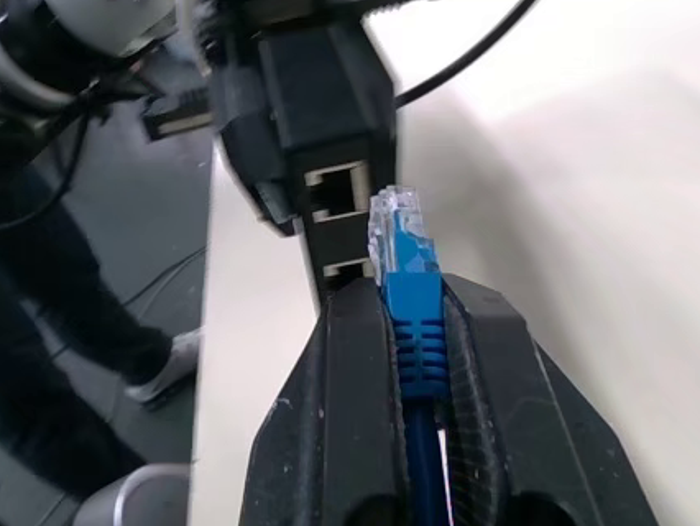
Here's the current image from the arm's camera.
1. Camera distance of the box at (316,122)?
Roughly 0.130 metres.
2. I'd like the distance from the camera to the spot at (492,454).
Approximately 0.063 metres.
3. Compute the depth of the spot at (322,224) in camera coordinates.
It's about 0.138 metres away.
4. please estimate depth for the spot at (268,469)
It's about 0.065 metres away.
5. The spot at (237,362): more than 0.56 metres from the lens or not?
No.
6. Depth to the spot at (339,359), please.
It's about 0.072 metres away.
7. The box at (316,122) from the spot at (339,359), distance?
The distance is about 0.070 metres.
